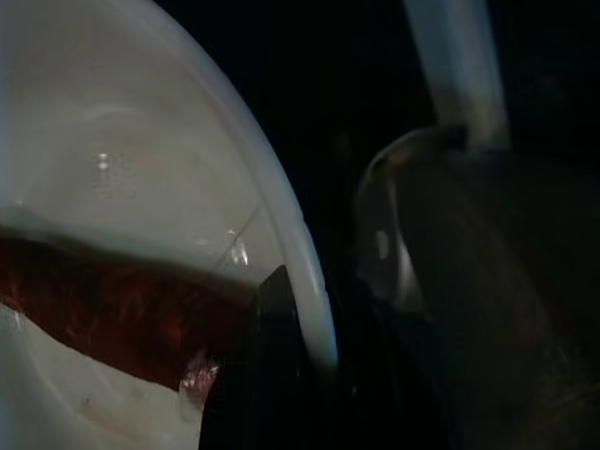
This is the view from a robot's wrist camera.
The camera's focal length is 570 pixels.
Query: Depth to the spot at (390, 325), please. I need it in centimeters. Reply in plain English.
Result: The range from the camera to the spot at (390, 325) is 7.5 centimeters.
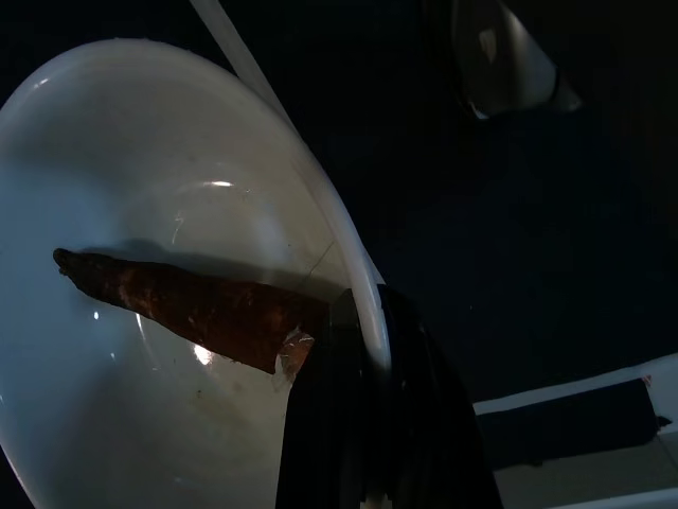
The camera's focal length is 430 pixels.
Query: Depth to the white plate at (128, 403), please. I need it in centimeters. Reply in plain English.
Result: The range from the camera to the white plate at (128, 403) is 16.6 centimeters.
